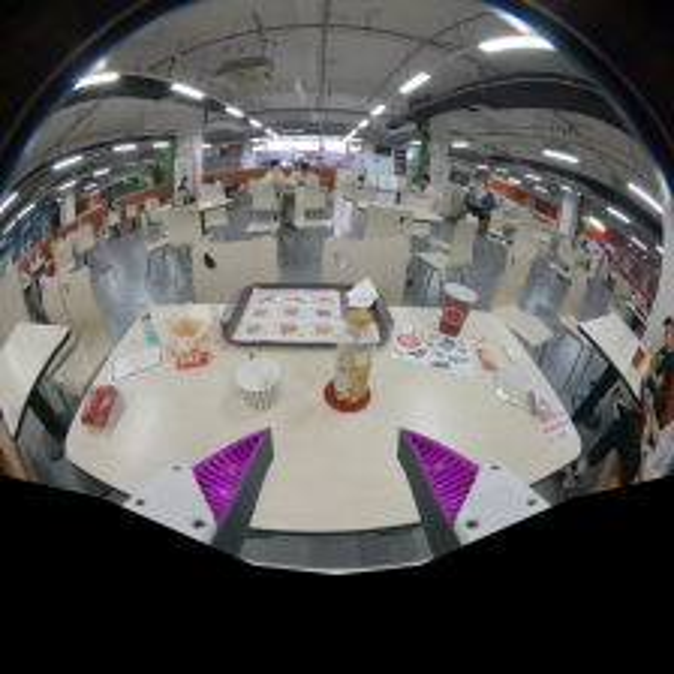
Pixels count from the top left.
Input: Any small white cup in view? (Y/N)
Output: Y
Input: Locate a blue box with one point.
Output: I can't tell, because I don't see any blue box.
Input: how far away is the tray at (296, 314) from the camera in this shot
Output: 27.3 inches
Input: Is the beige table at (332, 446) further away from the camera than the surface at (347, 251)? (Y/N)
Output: N
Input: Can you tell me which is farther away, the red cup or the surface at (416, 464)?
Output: The red cup
